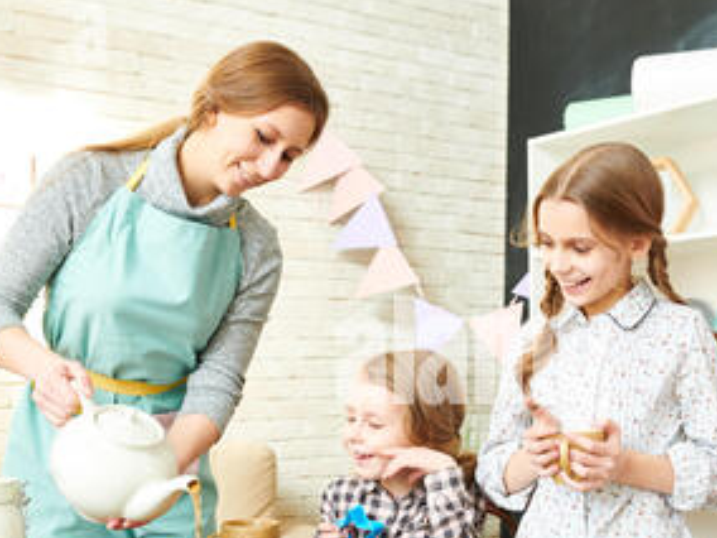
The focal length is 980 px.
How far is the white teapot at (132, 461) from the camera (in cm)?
136.5
